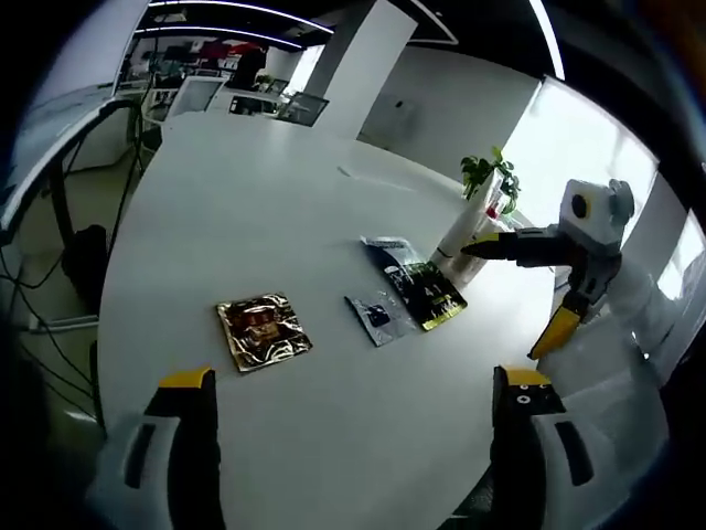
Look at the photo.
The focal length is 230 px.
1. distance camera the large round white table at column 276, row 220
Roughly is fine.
11 in
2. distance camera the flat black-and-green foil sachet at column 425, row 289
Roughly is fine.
12 in
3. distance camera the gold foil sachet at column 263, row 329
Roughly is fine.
7 in
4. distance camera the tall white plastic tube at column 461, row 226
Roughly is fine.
12 in
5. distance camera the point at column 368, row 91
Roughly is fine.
94 in
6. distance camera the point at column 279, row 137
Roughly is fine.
24 in
